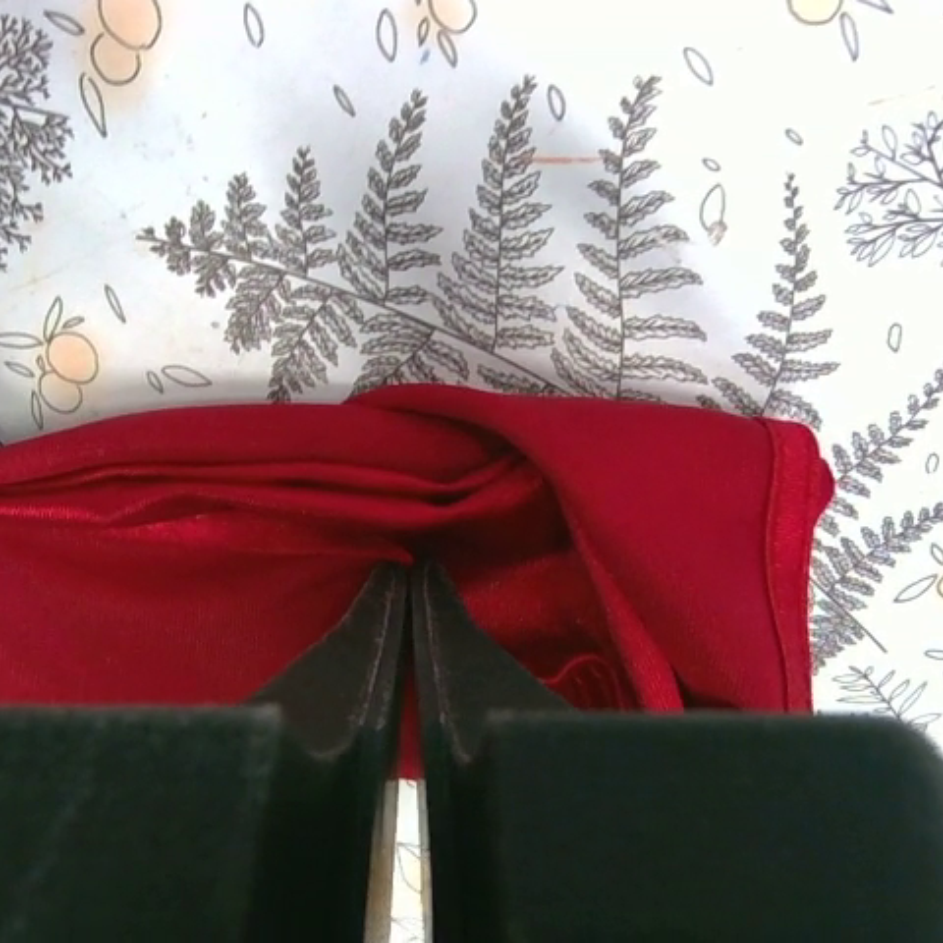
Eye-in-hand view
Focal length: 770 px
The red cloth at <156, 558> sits 48 mm from the gripper's fingertips.
